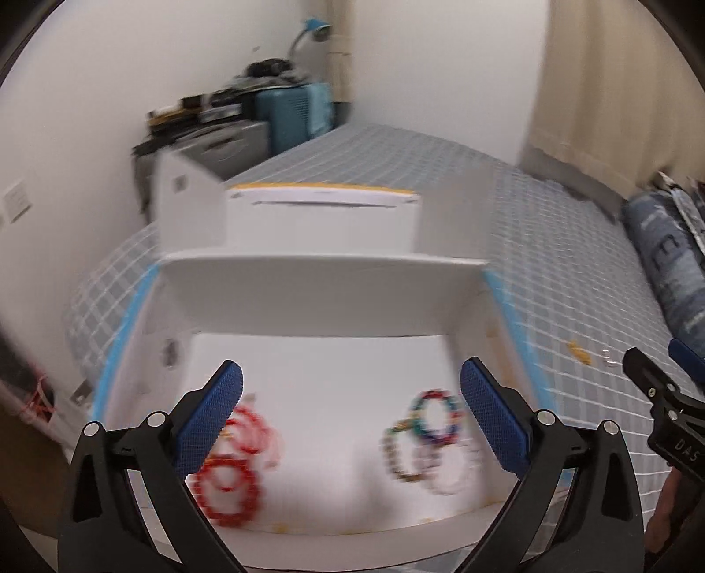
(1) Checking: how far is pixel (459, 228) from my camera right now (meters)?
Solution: 0.315 meters or so.
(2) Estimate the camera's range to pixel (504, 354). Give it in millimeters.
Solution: Roughly 210 millimeters from the viewpoint.
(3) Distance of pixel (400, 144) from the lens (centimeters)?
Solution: The camera is 95.8 centimeters from pixel (400, 144).
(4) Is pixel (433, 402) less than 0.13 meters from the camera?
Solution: no
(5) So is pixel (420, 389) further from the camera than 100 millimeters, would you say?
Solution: yes
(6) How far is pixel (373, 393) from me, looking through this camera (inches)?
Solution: 10.7 inches or so.
